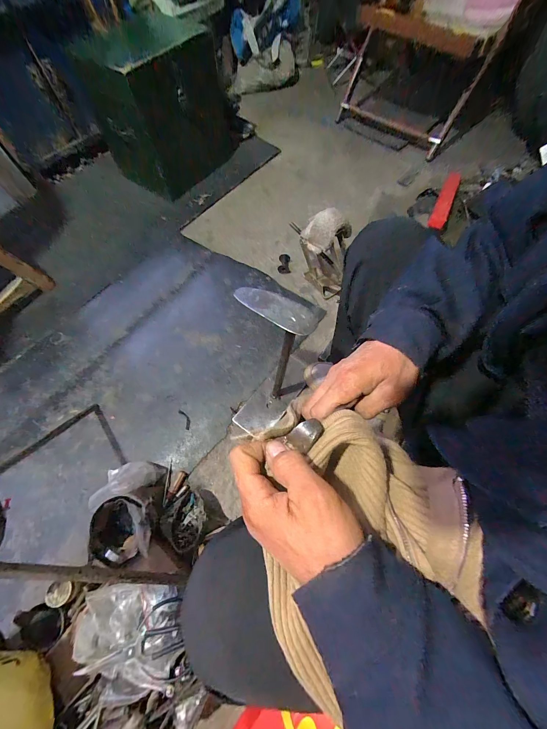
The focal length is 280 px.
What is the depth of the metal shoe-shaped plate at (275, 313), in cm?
48.2
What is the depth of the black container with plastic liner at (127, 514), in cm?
61.7
